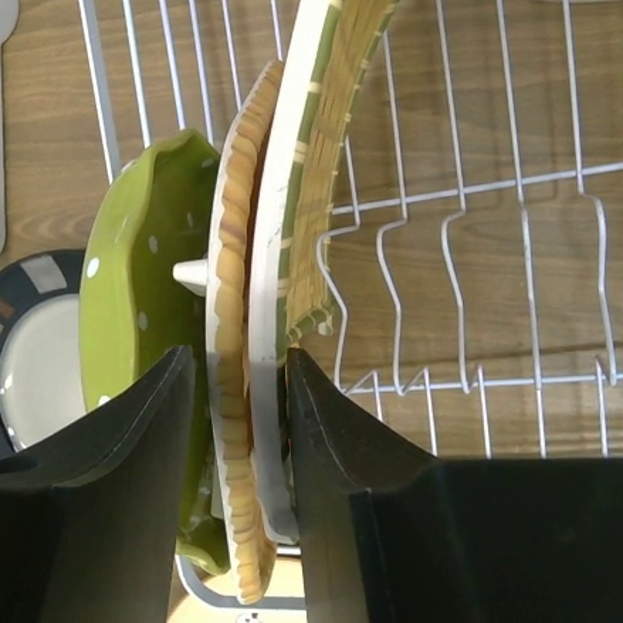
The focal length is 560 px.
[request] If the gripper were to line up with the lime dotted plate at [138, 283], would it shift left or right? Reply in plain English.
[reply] Left, no doubt.
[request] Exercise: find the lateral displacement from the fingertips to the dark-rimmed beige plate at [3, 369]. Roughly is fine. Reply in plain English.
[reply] About 7 inches to the left.
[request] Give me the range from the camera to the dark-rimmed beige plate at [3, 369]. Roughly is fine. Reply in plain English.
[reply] 16 inches from the camera.
